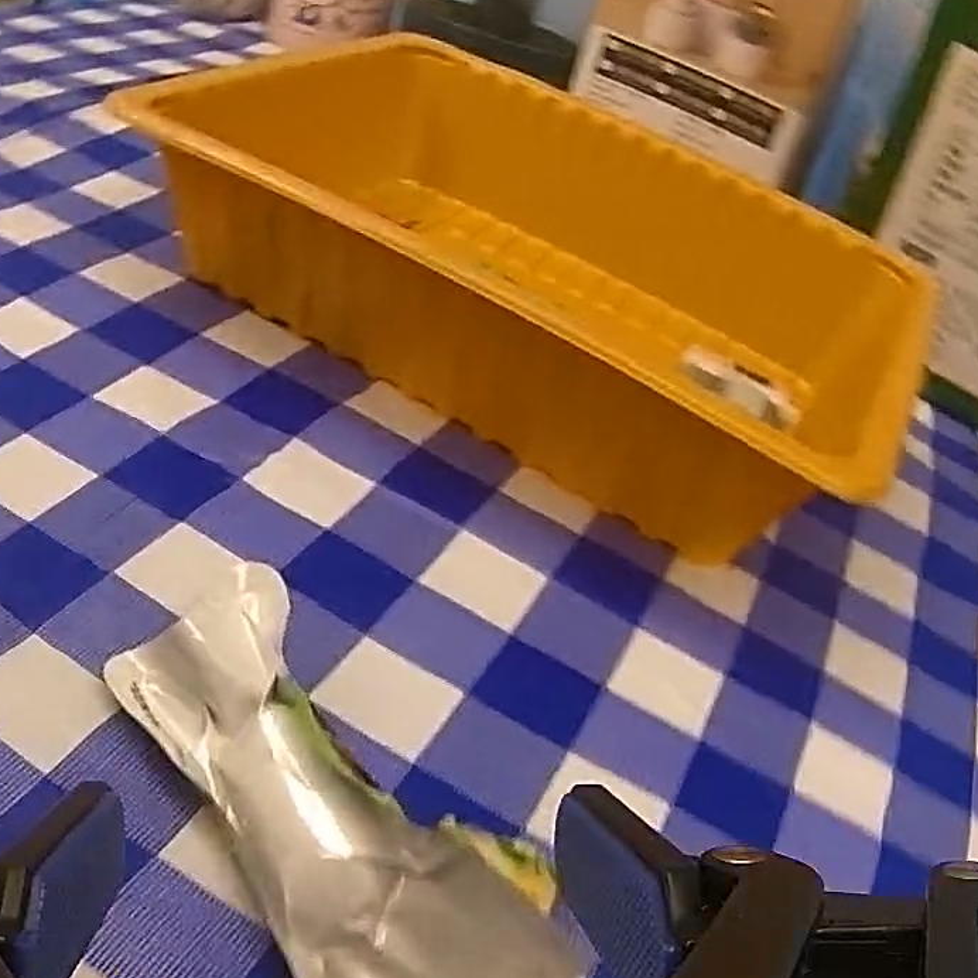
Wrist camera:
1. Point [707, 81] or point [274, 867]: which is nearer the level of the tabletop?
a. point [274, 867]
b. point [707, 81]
a
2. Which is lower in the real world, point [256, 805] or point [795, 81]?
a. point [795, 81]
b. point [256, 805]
b
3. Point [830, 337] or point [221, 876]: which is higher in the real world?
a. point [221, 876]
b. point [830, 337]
b
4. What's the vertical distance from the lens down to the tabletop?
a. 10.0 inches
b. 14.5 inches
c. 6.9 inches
c
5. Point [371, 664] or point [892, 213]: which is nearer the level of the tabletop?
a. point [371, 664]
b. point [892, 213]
a
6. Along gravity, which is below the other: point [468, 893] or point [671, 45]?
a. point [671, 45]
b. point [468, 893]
b
